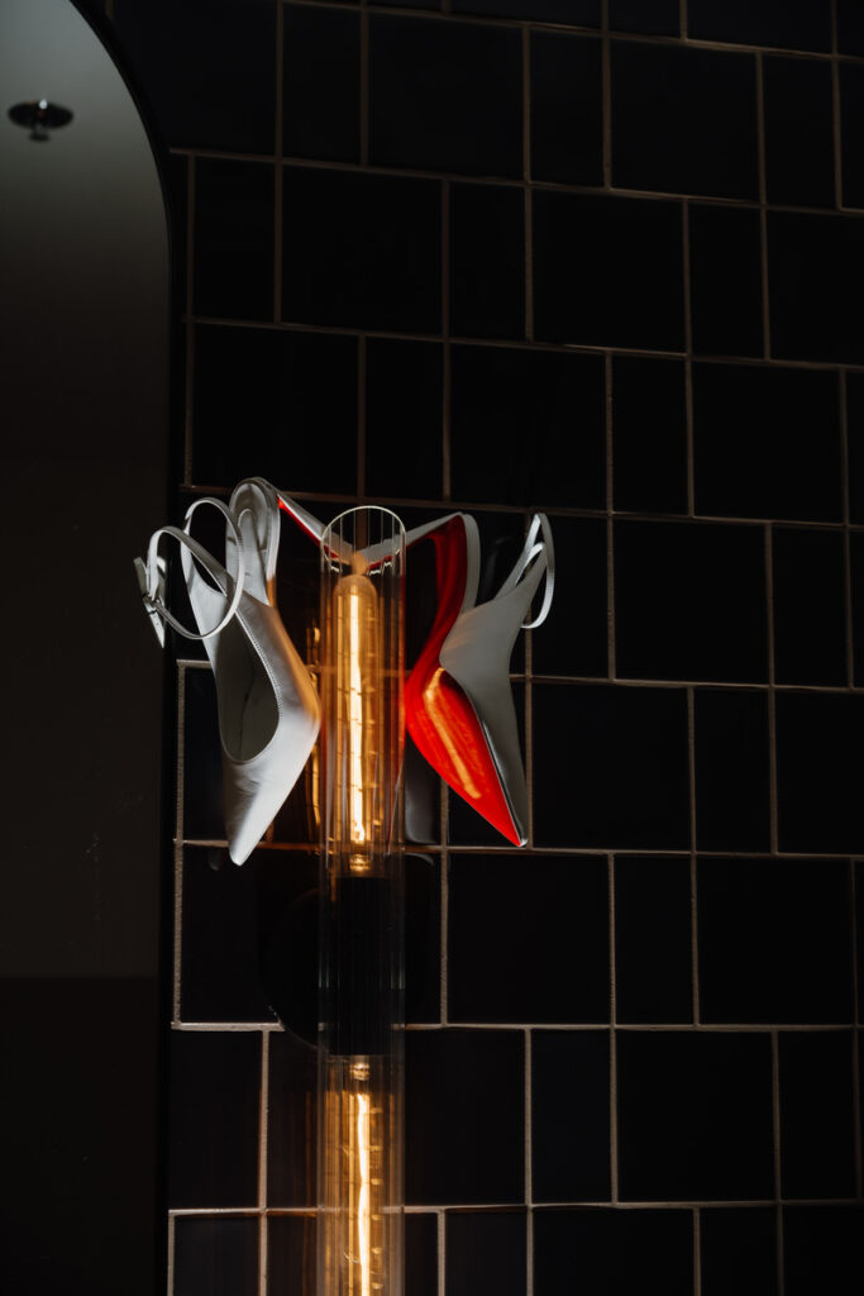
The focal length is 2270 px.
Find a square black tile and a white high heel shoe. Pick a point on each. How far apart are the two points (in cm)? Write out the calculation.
Square black tile: at (291, 1121), depth ≈ 140.9 cm
White high heel shoe: at (246, 658), depth ≈ 136.7 cm
Gap across the image ≈ 28.8 cm
Depth gap = 140.9 − 136.7 = 4.2 cm
Straight-line distance = √(gap across the image² + depth gap²) = √(28.8² + 4.2²) = 29.1 cm
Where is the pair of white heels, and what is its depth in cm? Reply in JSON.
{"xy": [287, 687], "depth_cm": 133.4}
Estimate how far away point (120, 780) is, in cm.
140.9
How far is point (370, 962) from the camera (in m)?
1.297
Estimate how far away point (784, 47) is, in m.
1.580
